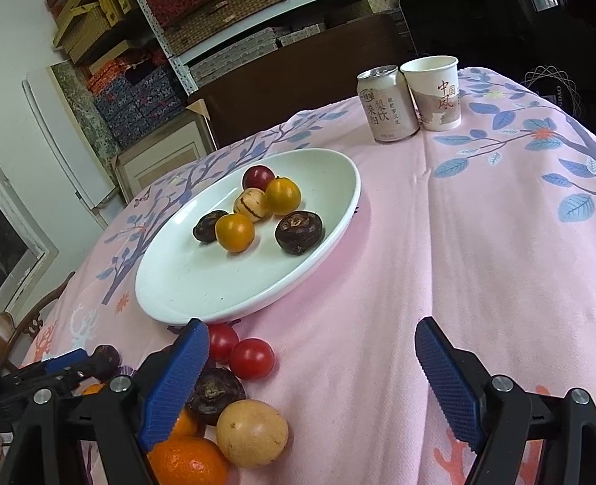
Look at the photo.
Under 48 centimetres from the camera, the white oval plate at (193, 289)?
Options: Yes | No
=> Yes
Under 11 centimetres from the camera, the dark fruit at (218, 393)?
Options: Yes | No
=> No
Under 6.9 centimetres from the camera, the tan fruit at (252, 433)?
Options: No | Yes
=> No
Under 20 centimetres from the camera, pixel (172, 237)?
Options: No | Yes
=> No
Under 10 centimetres from the camera, the paper cup at (435, 96)?
Options: Yes | No
=> No
Under 21 centimetres from the camera, the drink can at (386, 106)?
Options: No | Yes
=> No
what is distance of pixel (270, 153) to the camera
Options: 25.0 centimetres | 6.4 centimetres | 49.4 centimetres | 12.6 centimetres
=> 49.4 centimetres
